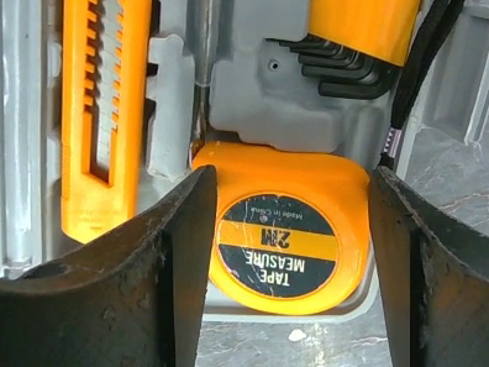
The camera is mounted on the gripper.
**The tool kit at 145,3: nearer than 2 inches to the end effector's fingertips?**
No.

